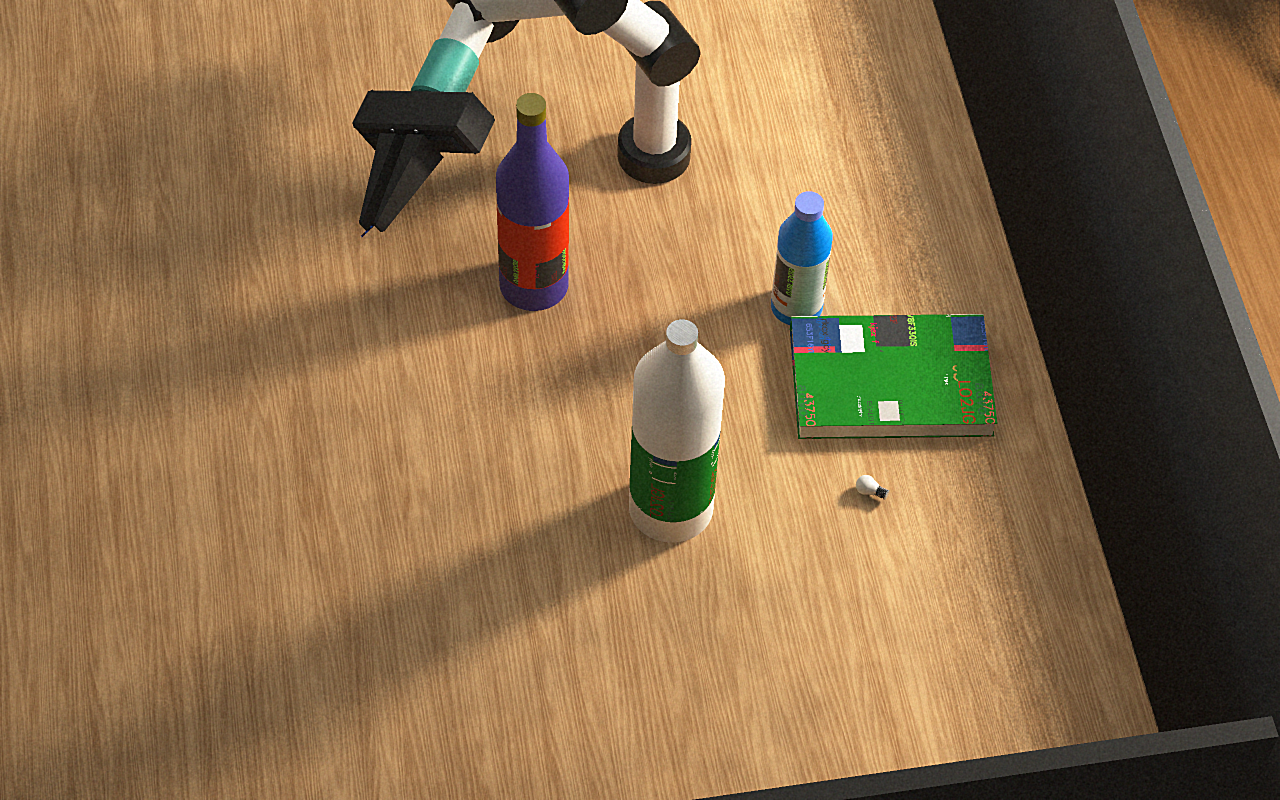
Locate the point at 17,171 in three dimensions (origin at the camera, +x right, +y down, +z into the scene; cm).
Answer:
(-70.0, -25.7, 295.1)

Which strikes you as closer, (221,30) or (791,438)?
(791,438)

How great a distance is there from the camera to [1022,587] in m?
2.68

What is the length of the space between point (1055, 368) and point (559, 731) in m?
0.99

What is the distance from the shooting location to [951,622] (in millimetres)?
2655

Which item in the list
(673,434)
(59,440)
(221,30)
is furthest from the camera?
(221,30)

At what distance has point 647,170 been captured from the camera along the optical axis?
9.643 feet

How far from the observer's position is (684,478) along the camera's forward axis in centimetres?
259.9

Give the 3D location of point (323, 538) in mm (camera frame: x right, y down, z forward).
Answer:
(-325, 142, 2692)

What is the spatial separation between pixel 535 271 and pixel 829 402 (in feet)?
1.12

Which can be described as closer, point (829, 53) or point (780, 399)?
point (780, 399)

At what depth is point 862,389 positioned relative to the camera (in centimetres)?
278.2

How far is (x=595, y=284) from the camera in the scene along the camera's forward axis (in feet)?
9.46

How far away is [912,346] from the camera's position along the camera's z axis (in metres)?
2.81

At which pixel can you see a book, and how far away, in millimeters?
(892,376), 2792 millimeters

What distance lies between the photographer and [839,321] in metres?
2.83

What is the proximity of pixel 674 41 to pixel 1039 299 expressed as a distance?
74.4 centimetres

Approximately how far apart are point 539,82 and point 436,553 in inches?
25.27
